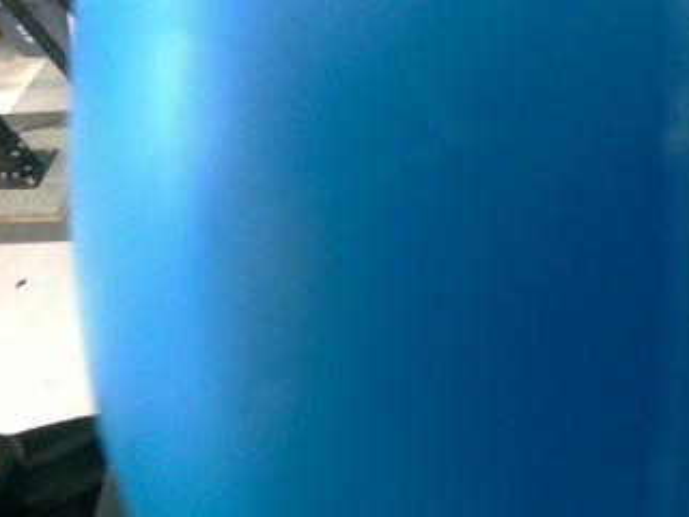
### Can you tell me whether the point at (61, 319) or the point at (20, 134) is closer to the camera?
point at (61, 319)

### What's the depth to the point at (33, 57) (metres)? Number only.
2.1

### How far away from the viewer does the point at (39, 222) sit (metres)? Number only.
1.4

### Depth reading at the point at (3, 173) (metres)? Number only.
1.6

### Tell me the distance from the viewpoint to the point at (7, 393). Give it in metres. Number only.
1.1

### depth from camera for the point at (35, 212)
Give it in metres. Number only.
1.5

